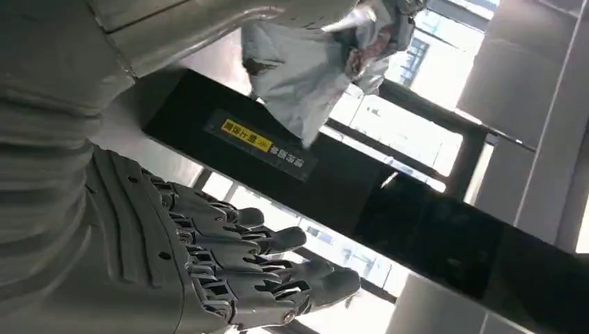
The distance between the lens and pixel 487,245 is 20 inches.
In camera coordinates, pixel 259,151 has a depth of 21 inches.
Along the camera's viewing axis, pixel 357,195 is 20 inches out.
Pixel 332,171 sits 20 inches from the camera.
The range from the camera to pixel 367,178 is 20 inches.
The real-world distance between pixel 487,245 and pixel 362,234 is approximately 8 inches.
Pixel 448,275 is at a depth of 19 inches.
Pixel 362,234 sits 19 inches from the camera.
